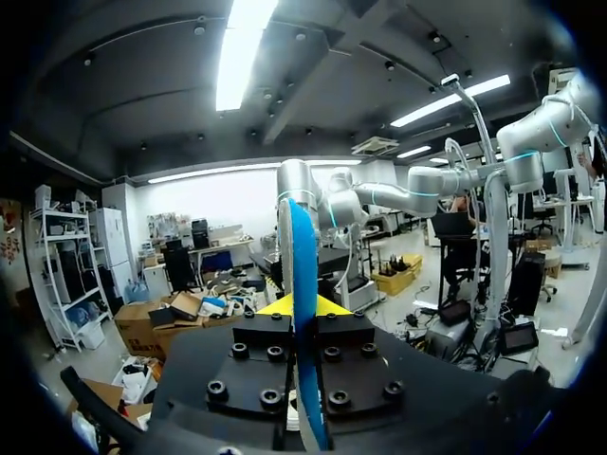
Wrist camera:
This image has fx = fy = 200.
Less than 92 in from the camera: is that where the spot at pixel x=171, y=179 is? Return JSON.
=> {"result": false}
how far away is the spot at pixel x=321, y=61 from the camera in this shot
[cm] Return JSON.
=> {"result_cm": 187.9}
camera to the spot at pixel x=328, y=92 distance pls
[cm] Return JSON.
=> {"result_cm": 326.6}
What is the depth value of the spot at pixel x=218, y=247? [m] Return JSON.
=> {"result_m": 4.049}
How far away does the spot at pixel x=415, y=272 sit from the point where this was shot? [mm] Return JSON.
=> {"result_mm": 2481}
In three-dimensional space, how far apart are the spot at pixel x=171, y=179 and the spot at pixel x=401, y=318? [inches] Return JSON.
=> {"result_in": 207.9}
